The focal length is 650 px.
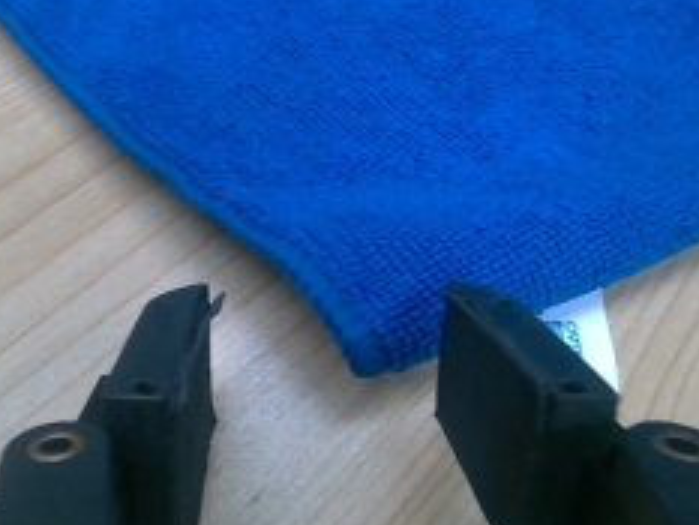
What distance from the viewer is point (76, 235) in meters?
0.128

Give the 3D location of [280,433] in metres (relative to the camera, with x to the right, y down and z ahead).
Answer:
(-0.013, 0.031, 0.116)

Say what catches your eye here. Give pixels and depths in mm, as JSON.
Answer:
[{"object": "white tag", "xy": [583, 328], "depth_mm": 135}]

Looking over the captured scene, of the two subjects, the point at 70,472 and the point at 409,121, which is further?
the point at 409,121

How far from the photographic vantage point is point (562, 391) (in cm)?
7.2

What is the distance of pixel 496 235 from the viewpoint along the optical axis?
113mm

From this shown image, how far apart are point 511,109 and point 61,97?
0.103 meters

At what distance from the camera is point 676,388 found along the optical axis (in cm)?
13.3

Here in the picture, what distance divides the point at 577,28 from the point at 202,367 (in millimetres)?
137

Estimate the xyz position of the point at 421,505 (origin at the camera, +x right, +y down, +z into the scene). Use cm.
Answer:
(1.2, 4.2, 11.4)

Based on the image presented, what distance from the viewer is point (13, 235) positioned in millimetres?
125

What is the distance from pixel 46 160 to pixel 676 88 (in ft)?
0.484

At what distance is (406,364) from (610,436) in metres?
0.044

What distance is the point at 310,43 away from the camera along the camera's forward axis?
160 millimetres

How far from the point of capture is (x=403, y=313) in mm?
101

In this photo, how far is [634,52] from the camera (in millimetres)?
174

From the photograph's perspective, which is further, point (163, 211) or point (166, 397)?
point (163, 211)

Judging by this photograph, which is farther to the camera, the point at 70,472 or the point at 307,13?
the point at 307,13
